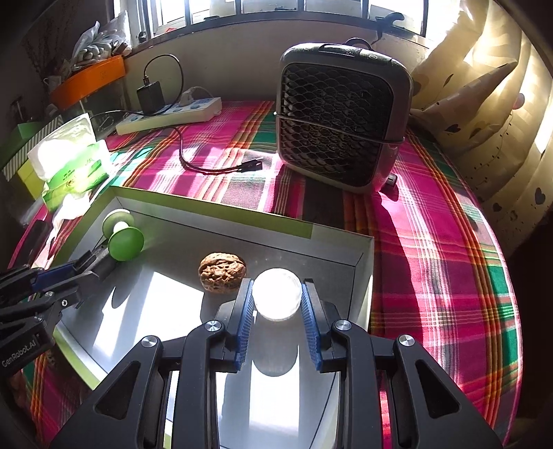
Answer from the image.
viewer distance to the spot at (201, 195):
0.199 m
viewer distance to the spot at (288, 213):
0.181 m
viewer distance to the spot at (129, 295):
0.132 m
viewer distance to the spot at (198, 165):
0.234 m
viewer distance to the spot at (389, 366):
0.062 m
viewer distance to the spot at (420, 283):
0.136 m
